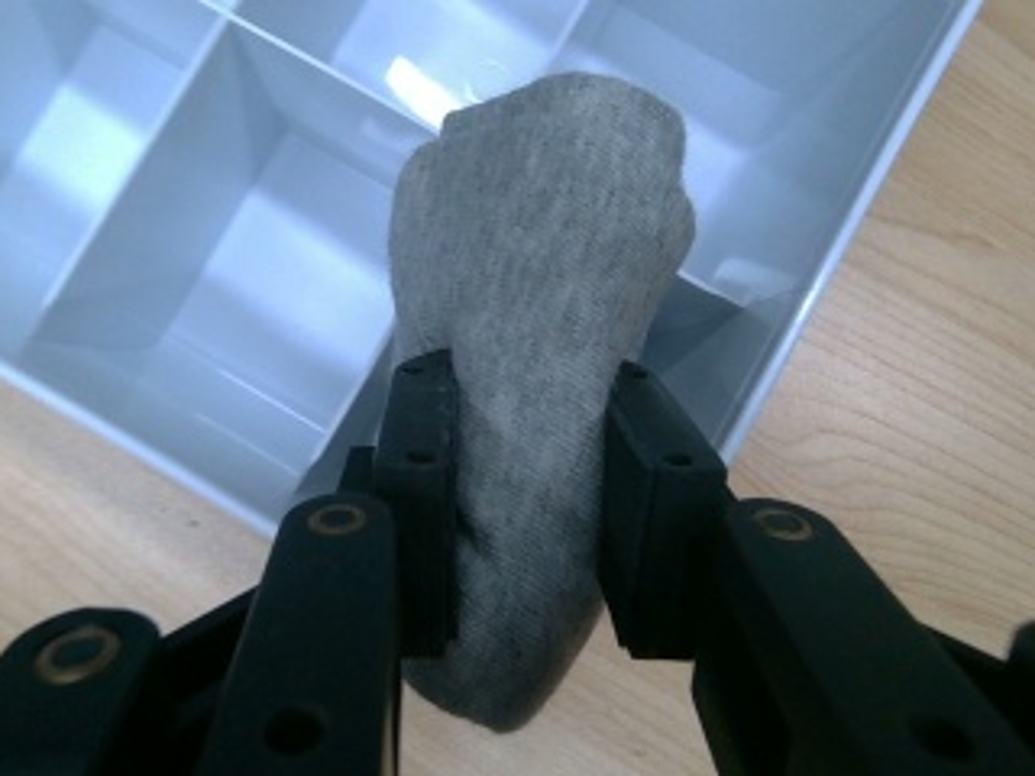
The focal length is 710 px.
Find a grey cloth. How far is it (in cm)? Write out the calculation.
Pixel: (541, 211)
Endpoints: (423, 694), (578, 76)
Apparent span = sqrt((578 - 423)^2 + (694 - 76)^2) = 637 px
True span ≈ 7.9 cm
Distance = focal length * true span / apparent span = 710 * 7.9 / 637 = 8.8 cm
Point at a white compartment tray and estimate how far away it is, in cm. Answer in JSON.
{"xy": [88, 172], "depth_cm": 19.7}
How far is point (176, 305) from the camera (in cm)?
19.2
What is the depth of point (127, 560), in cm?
19.3
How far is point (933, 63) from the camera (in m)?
0.117
